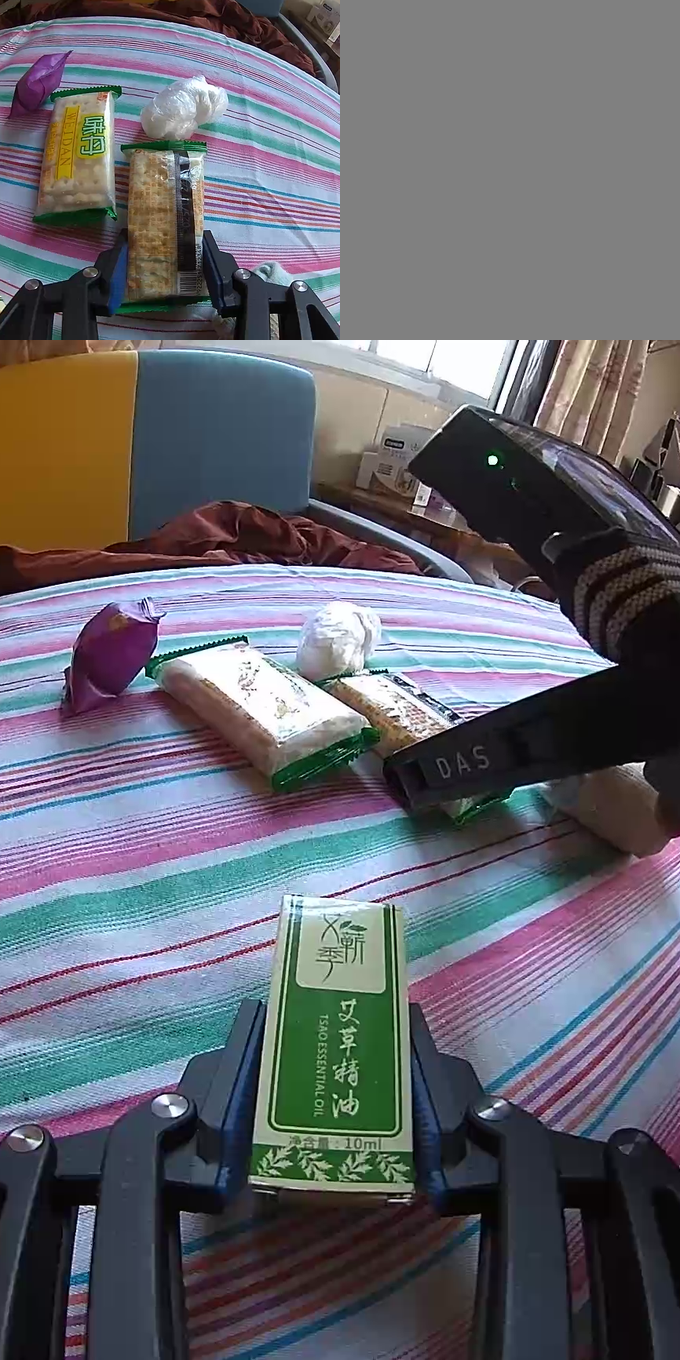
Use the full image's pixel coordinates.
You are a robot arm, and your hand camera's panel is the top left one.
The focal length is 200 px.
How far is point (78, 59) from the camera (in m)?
0.175
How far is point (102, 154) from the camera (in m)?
0.117
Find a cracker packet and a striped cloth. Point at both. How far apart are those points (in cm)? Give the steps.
Cracker packet: at (165, 216), depth: about 10.9 cm
Striped cloth: at (279, 157), depth: about 16.7 cm
Gap across the image: about 11.7 cm
Depth gap = 16.7 - 10.9 = 5.8 cm
Distance = sqrt(gap across the image^2 + depth gap^2) = sqrt(11.7^2 + 5.8^2) = 13.1 cm
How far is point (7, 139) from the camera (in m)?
0.128
